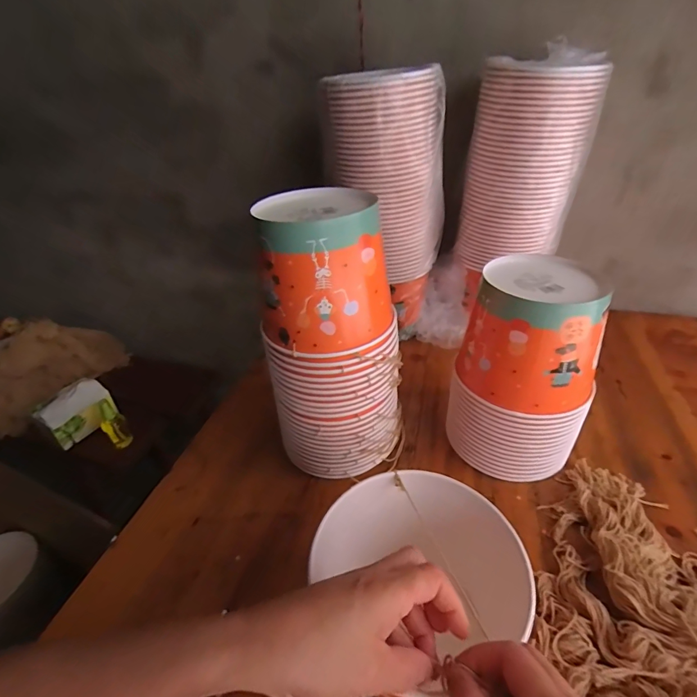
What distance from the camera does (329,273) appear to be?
373 millimetres

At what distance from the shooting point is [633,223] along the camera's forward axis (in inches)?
28.82

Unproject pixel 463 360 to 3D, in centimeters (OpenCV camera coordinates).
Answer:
(14.3, 1.4, 49.4)

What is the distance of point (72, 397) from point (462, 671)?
88.3cm

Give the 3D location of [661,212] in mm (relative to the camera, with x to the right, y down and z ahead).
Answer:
(557, -242, 707)

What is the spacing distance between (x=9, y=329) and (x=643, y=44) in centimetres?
156.1

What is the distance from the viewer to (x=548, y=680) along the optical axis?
0.209 meters

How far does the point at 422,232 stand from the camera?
64.1cm

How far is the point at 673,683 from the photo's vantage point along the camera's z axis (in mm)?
305

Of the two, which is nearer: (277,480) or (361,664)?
(361,664)

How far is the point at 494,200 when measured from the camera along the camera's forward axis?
0.629 metres

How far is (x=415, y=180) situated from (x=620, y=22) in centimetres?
39.4

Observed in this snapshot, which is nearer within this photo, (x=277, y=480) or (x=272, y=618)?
(x=272, y=618)

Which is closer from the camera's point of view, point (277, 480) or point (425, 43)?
point (277, 480)

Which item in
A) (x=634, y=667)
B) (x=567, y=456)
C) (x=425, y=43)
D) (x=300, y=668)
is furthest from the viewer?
(x=425, y=43)

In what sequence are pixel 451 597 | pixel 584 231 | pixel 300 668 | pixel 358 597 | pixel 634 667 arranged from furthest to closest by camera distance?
pixel 584 231 → pixel 634 667 → pixel 451 597 → pixel 358 597 → pixel 300 668

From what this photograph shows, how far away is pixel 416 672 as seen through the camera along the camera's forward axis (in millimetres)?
237

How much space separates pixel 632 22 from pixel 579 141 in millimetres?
206

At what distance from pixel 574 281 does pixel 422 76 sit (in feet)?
1.119

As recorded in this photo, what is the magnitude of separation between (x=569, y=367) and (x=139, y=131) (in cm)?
107.1

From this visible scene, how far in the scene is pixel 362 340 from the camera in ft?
1.367

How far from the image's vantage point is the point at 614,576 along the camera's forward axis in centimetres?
37.8

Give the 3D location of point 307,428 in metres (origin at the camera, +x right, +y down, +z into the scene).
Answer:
(-0.050, 0.096, 0.477)
